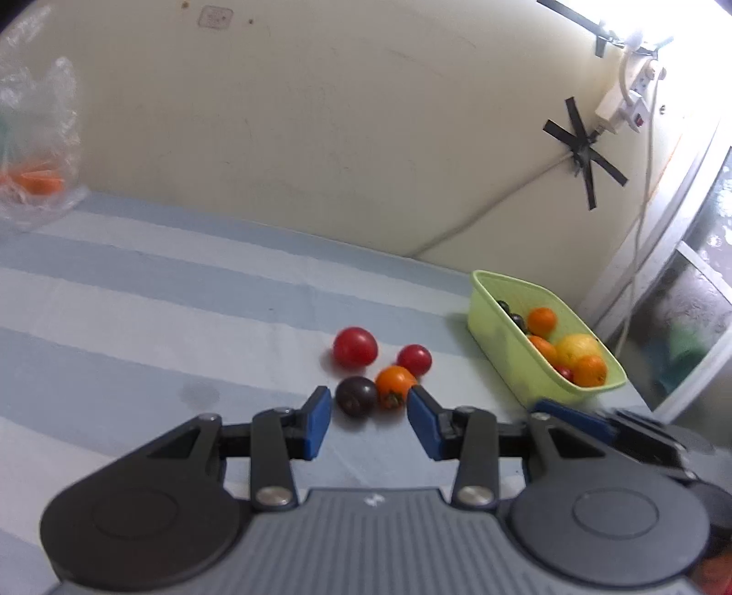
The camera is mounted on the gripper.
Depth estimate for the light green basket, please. 273 mm
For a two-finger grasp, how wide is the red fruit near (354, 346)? 30 mm
